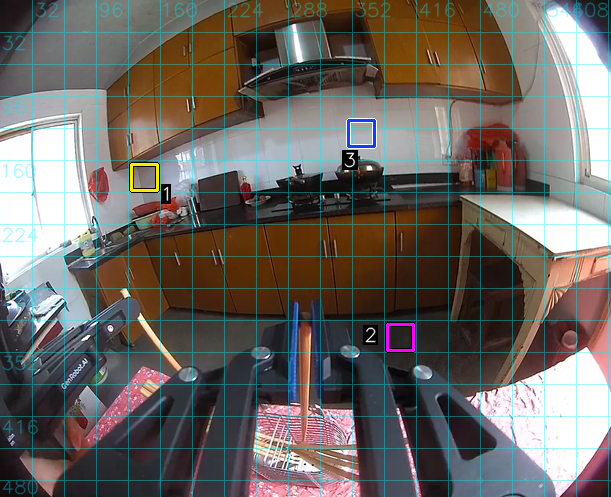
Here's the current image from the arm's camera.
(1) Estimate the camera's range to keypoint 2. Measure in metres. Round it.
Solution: 1.3 m.
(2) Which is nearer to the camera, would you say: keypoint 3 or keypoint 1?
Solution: Keypoint 3.
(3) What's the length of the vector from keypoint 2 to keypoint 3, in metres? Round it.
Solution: 1.4 m.
